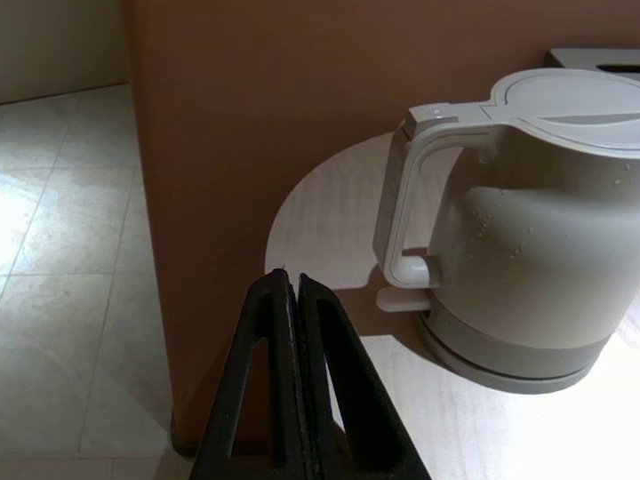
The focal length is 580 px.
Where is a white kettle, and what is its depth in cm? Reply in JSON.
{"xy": [583, 140], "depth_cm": 31.6}
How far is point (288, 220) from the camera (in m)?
0.574
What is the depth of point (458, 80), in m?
0.708
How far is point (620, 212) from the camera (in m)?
0.324
